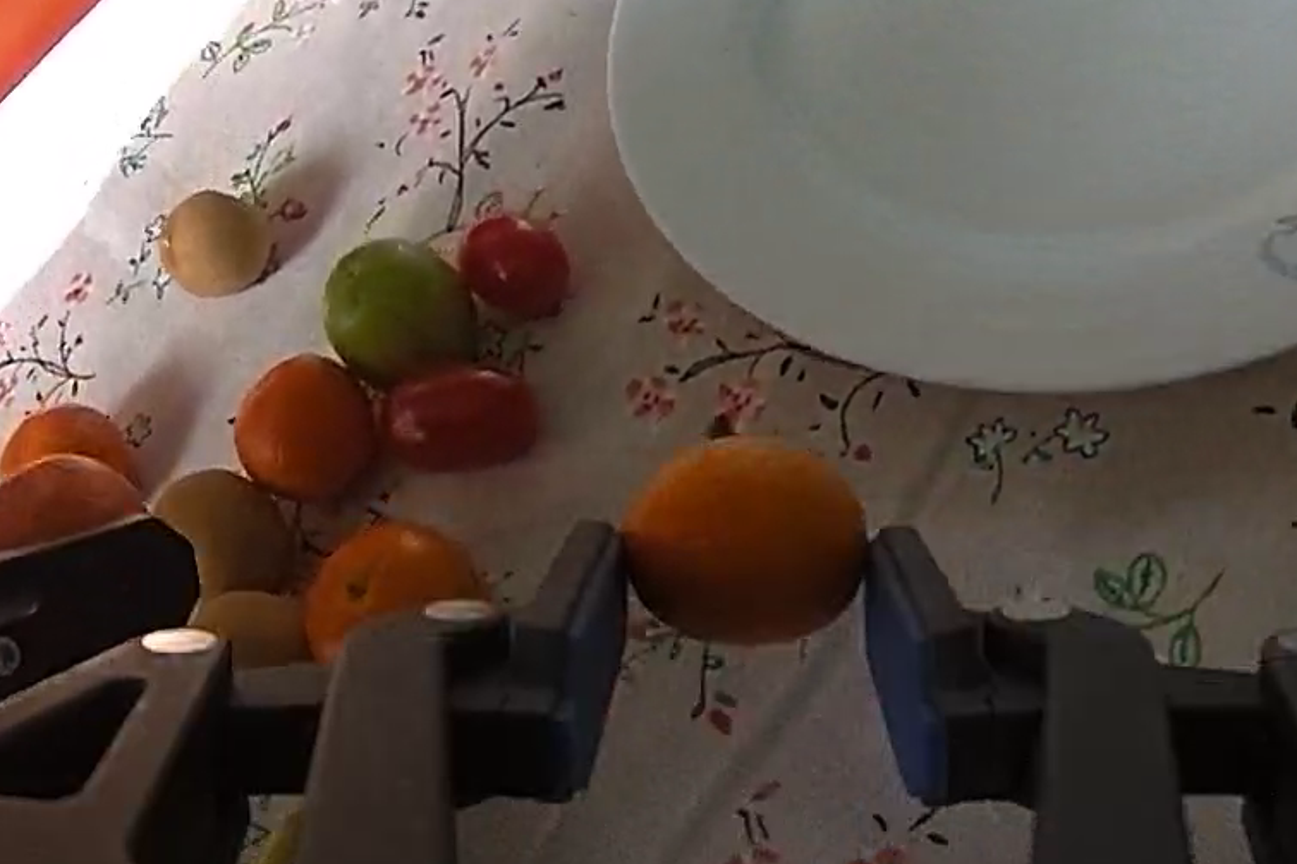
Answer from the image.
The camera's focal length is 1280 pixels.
Seen from the camera, is the motion right or left when the hand shifts sideways from where the green fruit near (397, 304) is to where the orange near (741, 545) is? Answer: right
Someone ordered these by distance from the lens, farthest first: the orange near (741, 545), then the green fruit near (397, 304). Is that wrong or correct? Answer: wrong
If a depth cutoff kept only the closer of the green fruit near (397, 304) and the orange near (741, 545), would the green fruit near (397, 304) be kept? Answer: no
Bucketing x into two bins where bin 0 is the right half, which does the green fruit near (397, 304) fall in, column 1 or column 0? Answer: column 1
Would a computed width ratio of the green fruit near (397, 304) over the white plate near (1095, 26) above one be a mistake? Answer: yes
